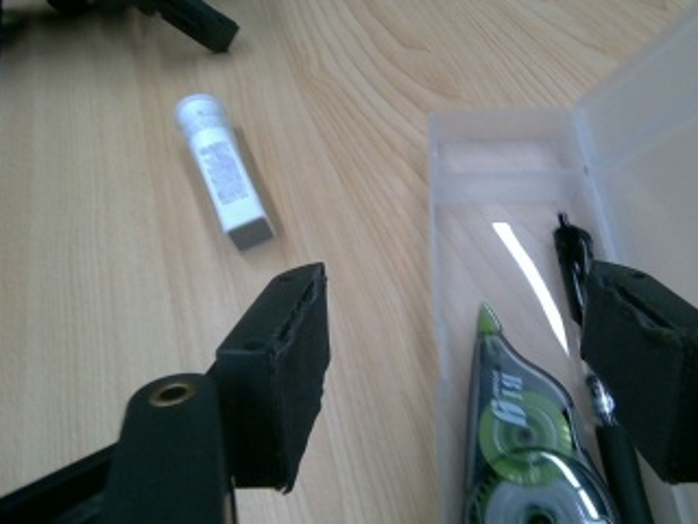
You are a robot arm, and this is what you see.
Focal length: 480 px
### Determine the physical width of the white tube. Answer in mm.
Approximately 20 mm

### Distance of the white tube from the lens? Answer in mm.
Approximately 220 mm

